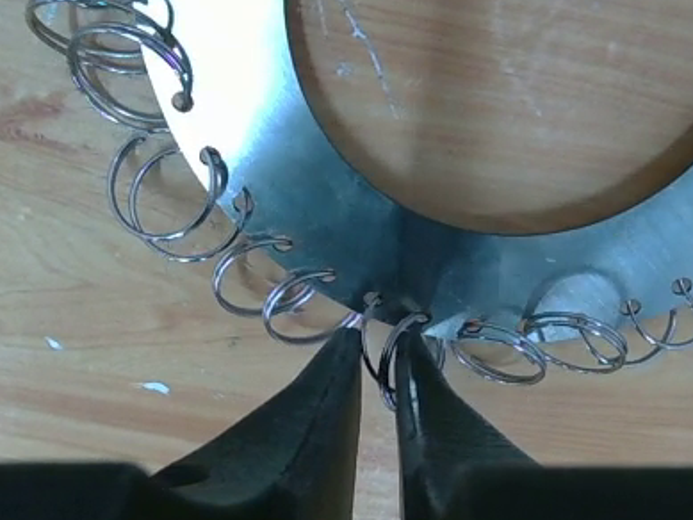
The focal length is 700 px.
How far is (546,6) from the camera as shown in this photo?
123 millimetres

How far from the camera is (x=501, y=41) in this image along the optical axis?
127mm

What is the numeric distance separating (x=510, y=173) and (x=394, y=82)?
0.100ft

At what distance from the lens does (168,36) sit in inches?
5.09

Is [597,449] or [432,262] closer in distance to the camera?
[432,262]

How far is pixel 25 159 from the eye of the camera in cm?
14.9

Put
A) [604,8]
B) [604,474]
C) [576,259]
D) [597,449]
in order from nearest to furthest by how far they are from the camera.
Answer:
[604,474] → [604,8] → [576,259] → [597,449]

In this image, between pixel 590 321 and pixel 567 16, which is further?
pixel 590 321

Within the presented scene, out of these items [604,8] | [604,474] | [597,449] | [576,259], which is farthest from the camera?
[597,449]

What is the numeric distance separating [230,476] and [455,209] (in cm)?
8.6

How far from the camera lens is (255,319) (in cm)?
16.5

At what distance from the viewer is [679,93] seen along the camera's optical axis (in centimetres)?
12.9

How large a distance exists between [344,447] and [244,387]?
0.08 metres

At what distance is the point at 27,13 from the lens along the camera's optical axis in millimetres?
133

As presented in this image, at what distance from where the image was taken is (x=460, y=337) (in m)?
0.16

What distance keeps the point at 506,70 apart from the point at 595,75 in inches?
0.68

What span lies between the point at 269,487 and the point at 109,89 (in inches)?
3.84

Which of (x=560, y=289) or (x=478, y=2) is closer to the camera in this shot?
(x=478, y=2)

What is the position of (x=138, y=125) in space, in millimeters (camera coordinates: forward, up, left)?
(142, 27, 41)

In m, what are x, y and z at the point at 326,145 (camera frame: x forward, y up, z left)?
(0.138, 0.023, 0.004)

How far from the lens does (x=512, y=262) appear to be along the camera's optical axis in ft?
0.48

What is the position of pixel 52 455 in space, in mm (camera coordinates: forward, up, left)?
(194, -53, 79)

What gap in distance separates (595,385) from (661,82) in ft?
0.25
